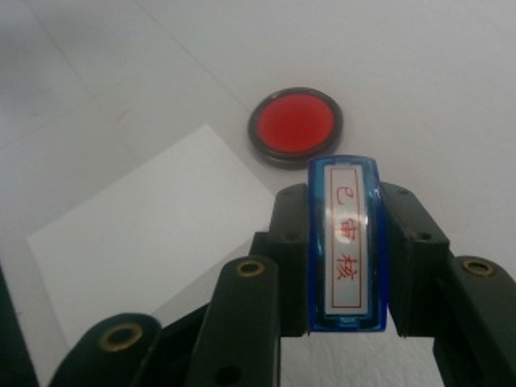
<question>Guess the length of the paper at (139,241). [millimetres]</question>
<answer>147</answer>
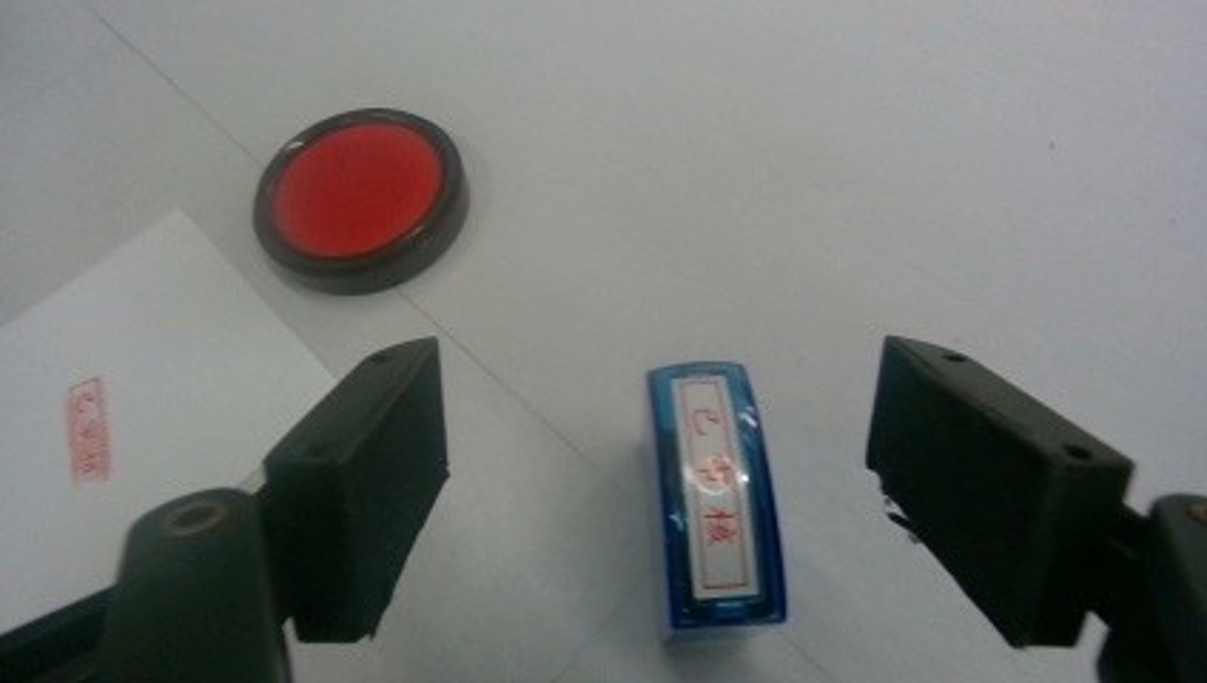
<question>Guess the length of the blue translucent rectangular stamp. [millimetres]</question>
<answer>45</answer>
